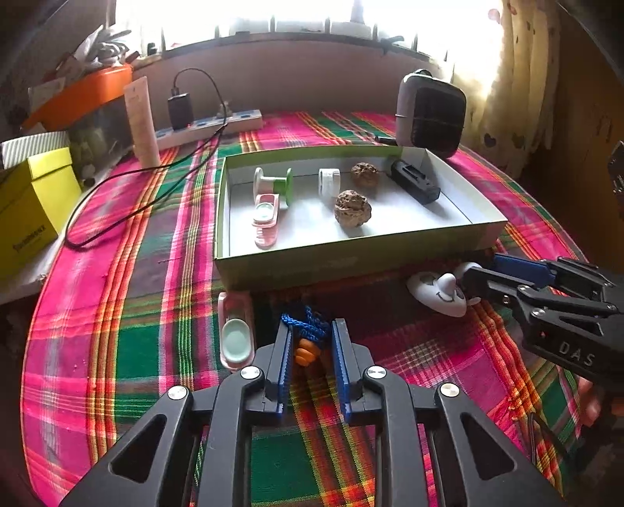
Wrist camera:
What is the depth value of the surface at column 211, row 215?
20.5cm
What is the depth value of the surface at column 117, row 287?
14.7cm
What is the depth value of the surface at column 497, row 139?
54.9cm
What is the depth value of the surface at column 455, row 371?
11.7cm
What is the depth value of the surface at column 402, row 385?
6.8cm
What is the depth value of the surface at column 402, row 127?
29.7cm
